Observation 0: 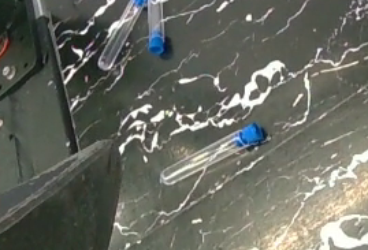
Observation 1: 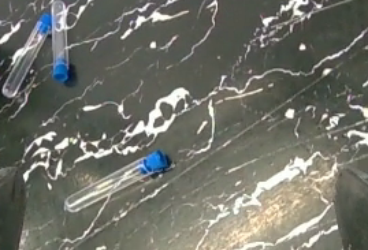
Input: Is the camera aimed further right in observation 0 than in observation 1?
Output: no
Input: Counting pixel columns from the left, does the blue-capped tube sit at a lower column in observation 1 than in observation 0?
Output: yes
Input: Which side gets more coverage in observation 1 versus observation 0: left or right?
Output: right
